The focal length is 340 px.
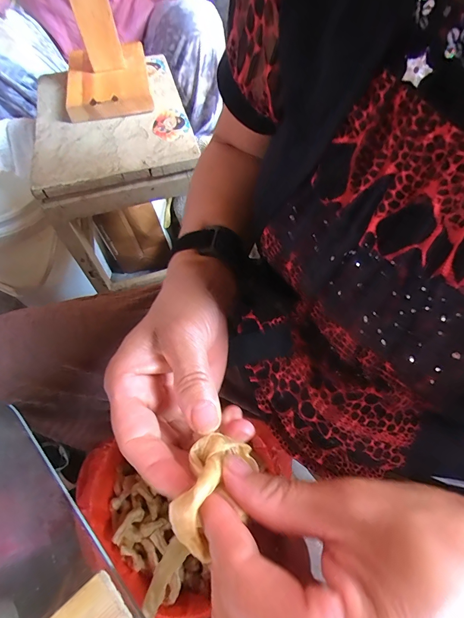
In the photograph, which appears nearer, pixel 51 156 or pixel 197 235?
pixel 197 235

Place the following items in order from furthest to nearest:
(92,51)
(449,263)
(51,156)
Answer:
(92,51)
(51,156)
(449,263)

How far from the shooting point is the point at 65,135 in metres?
0.554

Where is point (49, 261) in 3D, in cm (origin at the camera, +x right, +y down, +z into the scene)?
(-38.3, -9.9, 70.7)

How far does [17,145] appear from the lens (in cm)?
73.9

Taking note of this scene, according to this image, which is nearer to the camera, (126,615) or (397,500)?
(397,500)

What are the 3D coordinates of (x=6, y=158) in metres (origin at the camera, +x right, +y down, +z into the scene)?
(-0.505, -0.337, 0.755)

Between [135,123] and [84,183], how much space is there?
0.542ft

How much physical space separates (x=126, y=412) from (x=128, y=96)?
23.12 inches

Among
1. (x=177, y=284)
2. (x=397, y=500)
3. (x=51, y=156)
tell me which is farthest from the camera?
(x=51, y=156)

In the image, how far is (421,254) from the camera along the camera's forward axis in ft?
0.553

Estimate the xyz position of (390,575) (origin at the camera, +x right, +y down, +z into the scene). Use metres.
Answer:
(0.046, 0.077, 0.098)

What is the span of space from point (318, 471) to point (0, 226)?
0.636 meters

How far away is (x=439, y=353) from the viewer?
17.0cm

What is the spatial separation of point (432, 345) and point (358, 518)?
9.8cm

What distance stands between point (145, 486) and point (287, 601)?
453 millimetres

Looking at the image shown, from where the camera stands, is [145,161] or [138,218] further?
[138,218]

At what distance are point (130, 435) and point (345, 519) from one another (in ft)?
0.348

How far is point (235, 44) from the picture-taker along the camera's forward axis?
0.246m

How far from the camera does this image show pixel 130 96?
0.575m

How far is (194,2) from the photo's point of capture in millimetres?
733

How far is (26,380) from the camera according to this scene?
32.0 cm

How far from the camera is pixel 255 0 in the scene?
0.696ft
